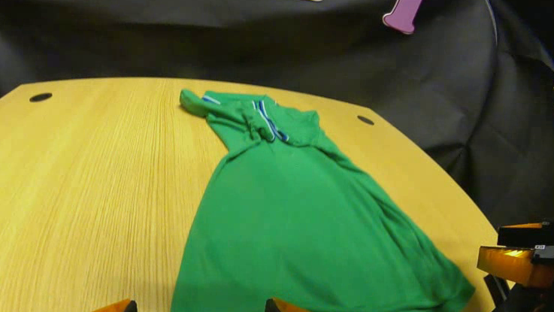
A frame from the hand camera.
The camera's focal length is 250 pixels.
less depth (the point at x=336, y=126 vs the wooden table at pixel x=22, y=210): The wooden table at pixel x=22, y=210
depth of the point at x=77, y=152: 0.22 metres
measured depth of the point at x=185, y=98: 0.38 metres
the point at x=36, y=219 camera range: 0.13 metres
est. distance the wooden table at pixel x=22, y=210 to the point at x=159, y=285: 0.17 metres
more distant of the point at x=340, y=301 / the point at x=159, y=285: The point at x=340, y=301
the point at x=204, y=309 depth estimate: 0.13 metres
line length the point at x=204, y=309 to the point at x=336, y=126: 0.43 metres
